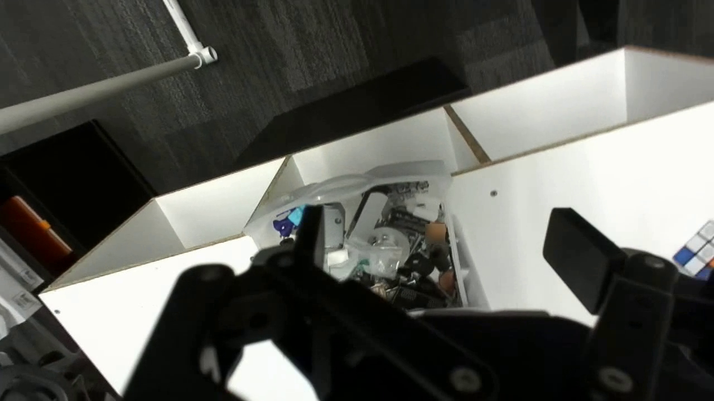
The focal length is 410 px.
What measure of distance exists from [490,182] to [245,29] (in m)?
0.948

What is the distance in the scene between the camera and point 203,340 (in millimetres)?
84

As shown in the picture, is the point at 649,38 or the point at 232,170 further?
the point at 649,38

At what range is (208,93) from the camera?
122.9 centimetres

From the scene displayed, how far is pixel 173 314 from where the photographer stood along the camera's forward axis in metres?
0.092

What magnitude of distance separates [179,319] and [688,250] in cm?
56.5

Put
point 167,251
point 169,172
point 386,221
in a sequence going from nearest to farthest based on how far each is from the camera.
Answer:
1. point 386,221
2. point 167,251
3. point 169,172

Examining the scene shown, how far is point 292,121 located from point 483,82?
563 mm

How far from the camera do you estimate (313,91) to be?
1.211 meters

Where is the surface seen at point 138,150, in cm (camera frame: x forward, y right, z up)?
(132.3, -71.2, 16.9)

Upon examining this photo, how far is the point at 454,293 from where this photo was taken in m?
0.367

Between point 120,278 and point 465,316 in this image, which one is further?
point 120,278

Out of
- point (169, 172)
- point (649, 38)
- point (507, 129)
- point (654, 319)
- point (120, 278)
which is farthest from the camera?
point (169, 172)

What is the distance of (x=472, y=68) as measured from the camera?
3.824 feet

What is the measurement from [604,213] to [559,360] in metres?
0.450

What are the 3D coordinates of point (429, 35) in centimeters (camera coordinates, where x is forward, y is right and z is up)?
(112.9, 19.5, 46.1)

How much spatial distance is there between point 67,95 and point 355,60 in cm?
71.0

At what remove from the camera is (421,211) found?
331 millimetres

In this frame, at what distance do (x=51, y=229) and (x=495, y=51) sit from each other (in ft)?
4.128

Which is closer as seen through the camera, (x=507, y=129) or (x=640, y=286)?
(x=640, y=286)

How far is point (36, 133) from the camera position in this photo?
51.93 inches

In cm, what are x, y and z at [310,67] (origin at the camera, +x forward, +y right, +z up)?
(118.0, -13.8, 39.1)

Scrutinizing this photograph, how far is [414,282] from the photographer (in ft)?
1.185
